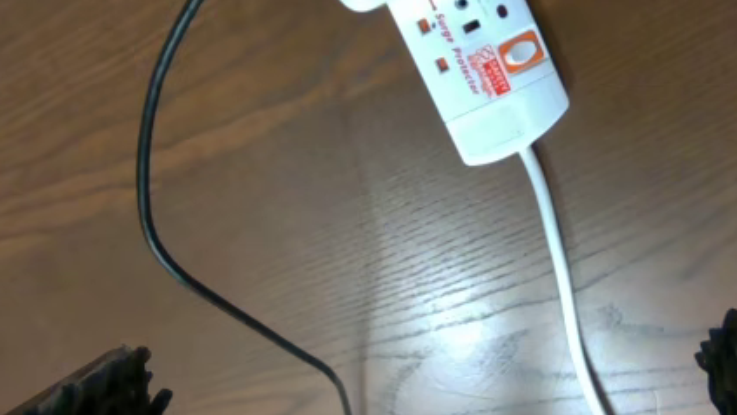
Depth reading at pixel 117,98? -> Roughly 38.1 centimeters.
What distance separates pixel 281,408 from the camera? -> That's 43.7 centimeters.
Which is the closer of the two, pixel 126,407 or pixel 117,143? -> The closer one is pixel 126,407.
